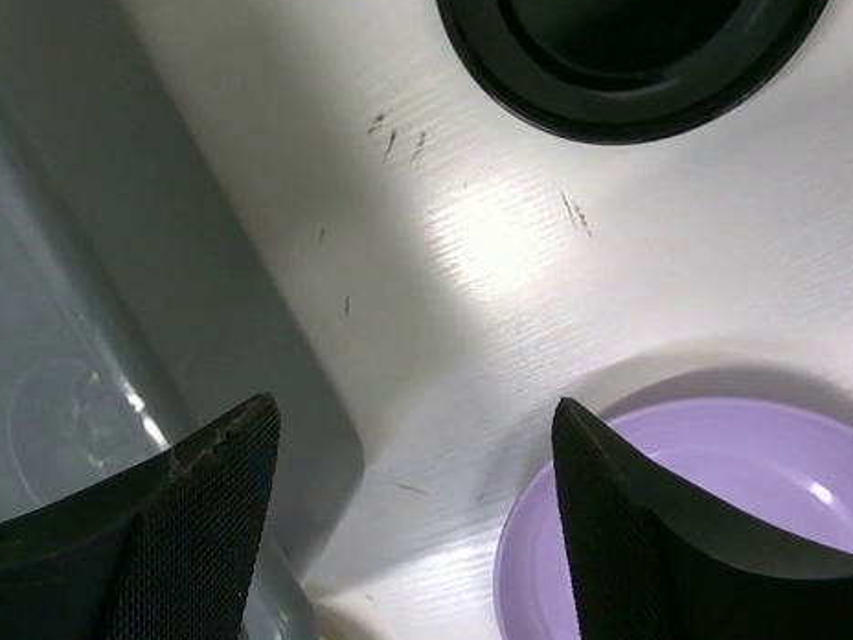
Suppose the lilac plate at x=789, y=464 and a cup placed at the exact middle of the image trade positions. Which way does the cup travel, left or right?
right

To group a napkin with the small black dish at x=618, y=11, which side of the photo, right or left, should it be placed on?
right

